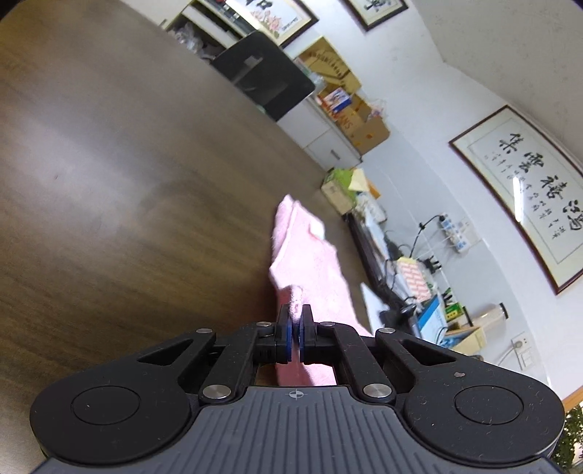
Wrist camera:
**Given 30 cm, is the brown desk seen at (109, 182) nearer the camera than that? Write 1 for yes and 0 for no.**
1

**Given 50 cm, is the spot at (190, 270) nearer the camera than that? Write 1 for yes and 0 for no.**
1

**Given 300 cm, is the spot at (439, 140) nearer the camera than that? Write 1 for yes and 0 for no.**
1

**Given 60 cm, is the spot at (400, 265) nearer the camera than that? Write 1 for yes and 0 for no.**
0

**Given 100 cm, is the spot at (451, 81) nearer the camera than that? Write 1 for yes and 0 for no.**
0

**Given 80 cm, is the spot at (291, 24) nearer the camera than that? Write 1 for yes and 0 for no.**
0

